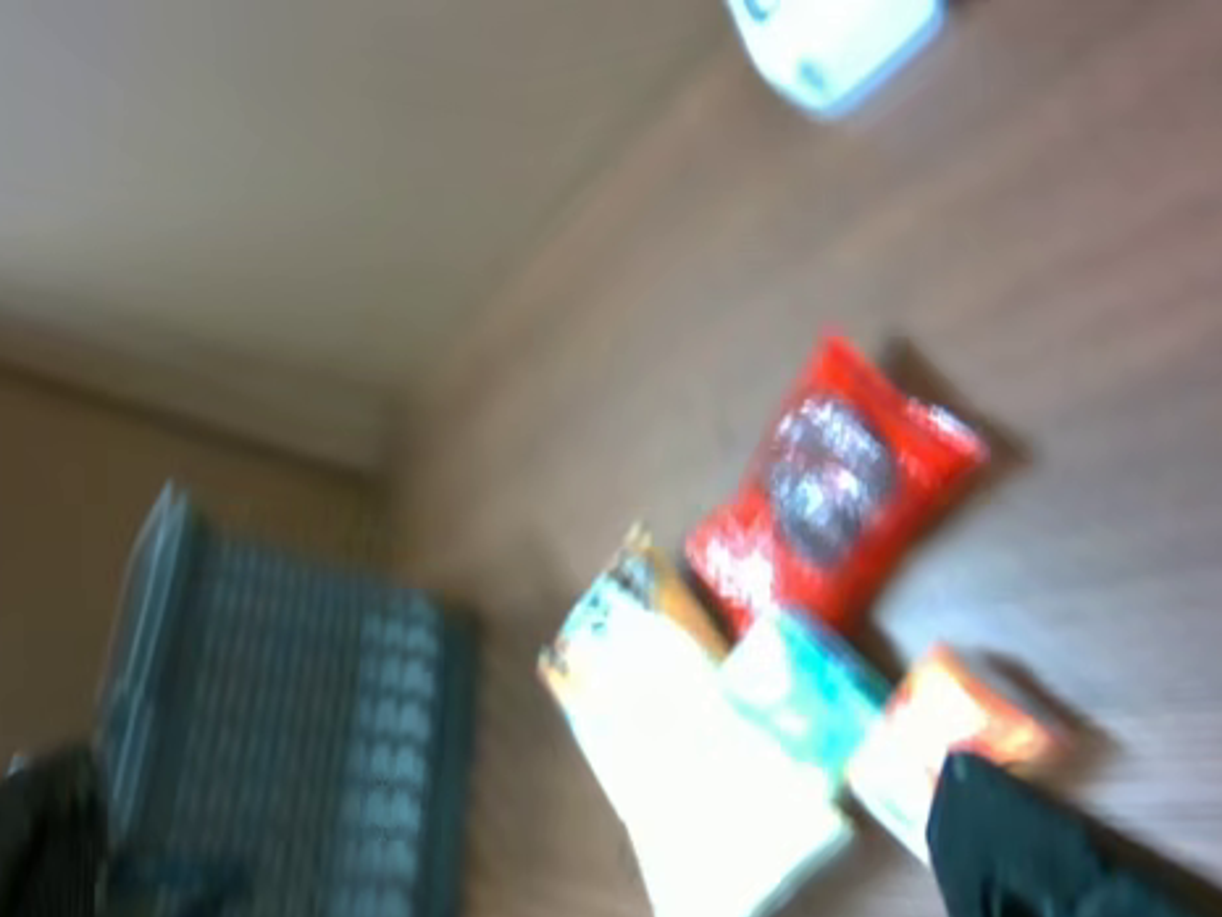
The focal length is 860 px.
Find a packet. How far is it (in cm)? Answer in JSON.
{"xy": [871, 455], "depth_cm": 38.8}
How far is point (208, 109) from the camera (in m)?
0.746
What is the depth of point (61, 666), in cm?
92.8
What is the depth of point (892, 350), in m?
0.431
